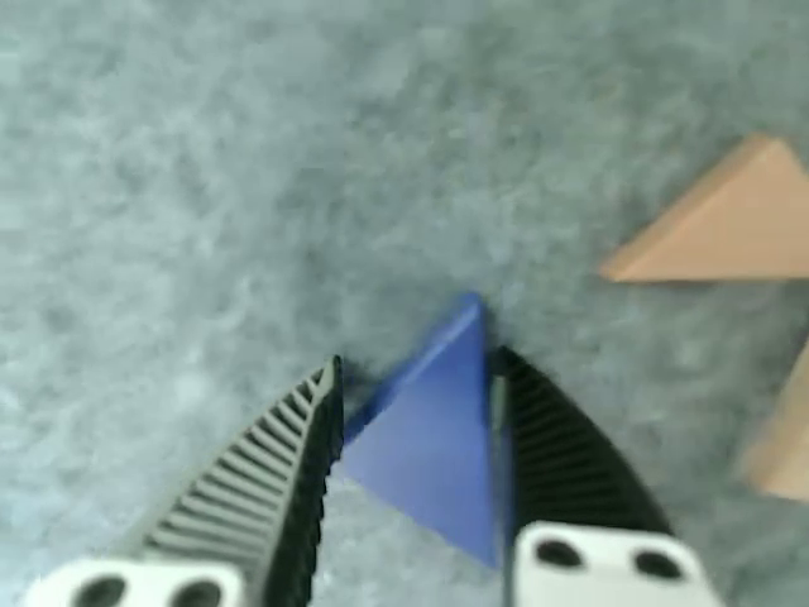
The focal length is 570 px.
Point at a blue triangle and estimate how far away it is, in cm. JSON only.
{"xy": [417, 449], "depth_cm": 11.9}
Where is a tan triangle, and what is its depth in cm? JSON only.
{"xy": [740, 224], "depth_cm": 9.9}
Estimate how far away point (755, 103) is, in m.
0.10
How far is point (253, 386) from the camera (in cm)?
12.5
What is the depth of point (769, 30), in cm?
9.0
